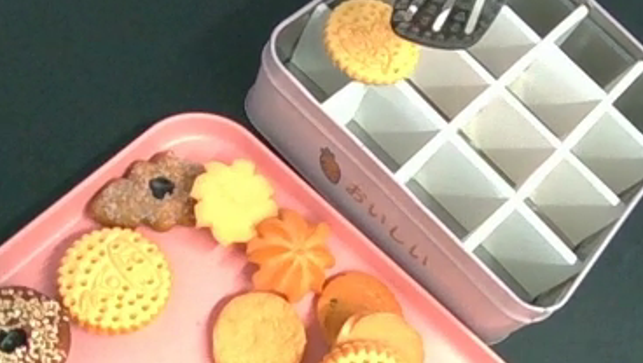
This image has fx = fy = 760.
Quick one: depth of point x=131, y=213? Roughly is fine. Spell it out.
three hundred thirty-nine millimetres
Quick one: depth of point x=163, y=105? Roughly is fine. Spell it out.
three hundred eighty-one millimetres
Quick one: depth of point x=336, y=0? Roughly is fine. Spell it out.
three hundred eighty-four millimetres
